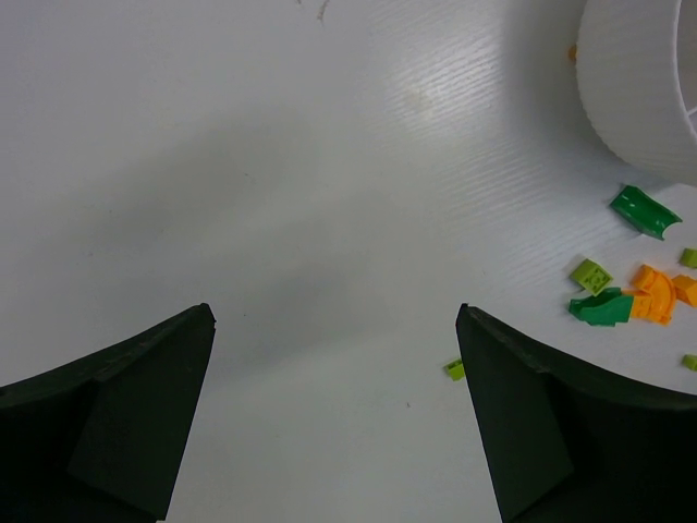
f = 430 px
Q1. What's the distance to the surface at [43, 284] from the camera position? In mm, please. Return JSON.
A1. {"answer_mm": 278}

Q2. The surface at [187, 378] is how far from the camera? In mm, please. Return JSON.
A2. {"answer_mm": 127}

Q3. With the surface at [600, 121] as zero, what's the depth of the surface at [524, 321]? In mm, please. Return JSON.
A3. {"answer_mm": 68}

Q4. Of the surface at [314, 478] and the surface at [429, 46], which has the smaller depth? Return JSON.
A4. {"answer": "surface at [429, 46]"}

